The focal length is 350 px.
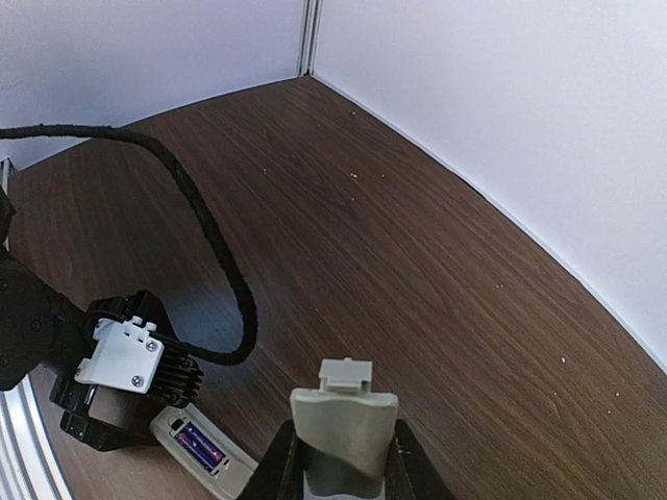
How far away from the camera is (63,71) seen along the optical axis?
1.432 ft

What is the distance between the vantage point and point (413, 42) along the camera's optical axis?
1.942 ft

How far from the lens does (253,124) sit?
613 mm

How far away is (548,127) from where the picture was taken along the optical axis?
470mm

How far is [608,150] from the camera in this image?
0.407 meters

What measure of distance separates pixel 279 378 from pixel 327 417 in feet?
0.922

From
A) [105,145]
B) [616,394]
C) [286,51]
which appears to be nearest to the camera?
[616,394]

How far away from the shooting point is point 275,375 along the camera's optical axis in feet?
1.089

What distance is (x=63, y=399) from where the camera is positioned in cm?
20.2

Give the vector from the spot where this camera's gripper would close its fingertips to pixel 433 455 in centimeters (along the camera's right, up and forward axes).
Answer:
(9.1, -15.0, 20.7)

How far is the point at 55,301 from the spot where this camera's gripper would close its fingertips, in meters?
0.224

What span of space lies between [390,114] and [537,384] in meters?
0.587

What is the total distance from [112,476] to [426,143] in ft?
2.318

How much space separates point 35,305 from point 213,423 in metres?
0.188

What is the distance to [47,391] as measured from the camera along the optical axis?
0.262 metres

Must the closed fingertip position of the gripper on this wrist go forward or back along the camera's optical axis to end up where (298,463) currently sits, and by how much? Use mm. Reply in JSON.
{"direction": "back", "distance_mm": 20}

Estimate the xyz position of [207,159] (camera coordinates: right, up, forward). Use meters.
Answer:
(-0.208, 0.140, 0.527)

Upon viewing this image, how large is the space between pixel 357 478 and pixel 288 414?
254 mm

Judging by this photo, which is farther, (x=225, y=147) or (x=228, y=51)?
(x=228, y=51)

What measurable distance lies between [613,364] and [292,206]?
0.529 m

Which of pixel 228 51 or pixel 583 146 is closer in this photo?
pixel 583 146

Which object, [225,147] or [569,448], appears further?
[225,147]

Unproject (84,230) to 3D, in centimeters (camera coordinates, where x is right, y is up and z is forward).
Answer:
(-34.9, 2.4, 40.0)

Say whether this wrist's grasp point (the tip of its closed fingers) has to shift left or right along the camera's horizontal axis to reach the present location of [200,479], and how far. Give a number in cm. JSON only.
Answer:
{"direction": "left", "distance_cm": 11.7}

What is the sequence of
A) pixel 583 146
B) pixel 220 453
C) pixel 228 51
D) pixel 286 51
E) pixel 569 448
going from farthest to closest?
pixel 286 51 → pixel 228 51 → pixel 583 146 → pixel 569 448 → pixel 220 453

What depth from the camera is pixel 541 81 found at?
0.445 metres

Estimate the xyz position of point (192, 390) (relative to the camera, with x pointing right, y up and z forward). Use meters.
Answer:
(-0.094, -0.092, 0.203)
